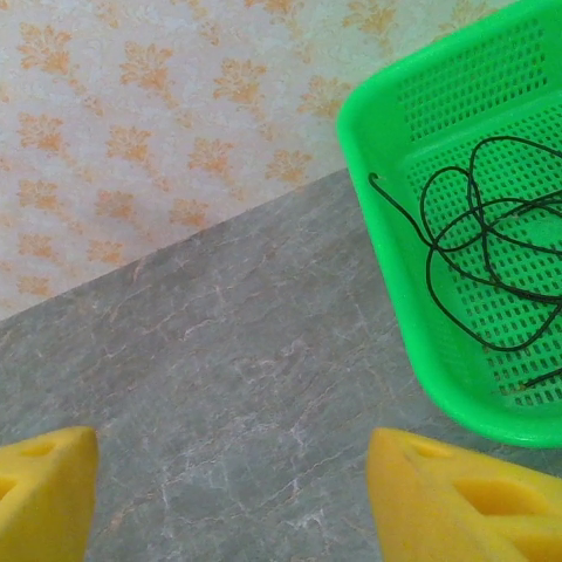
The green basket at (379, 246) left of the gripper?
no
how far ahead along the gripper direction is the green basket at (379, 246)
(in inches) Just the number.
10.2
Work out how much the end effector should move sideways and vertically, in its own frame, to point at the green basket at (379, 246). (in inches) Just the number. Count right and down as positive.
(4.5, 2.4)
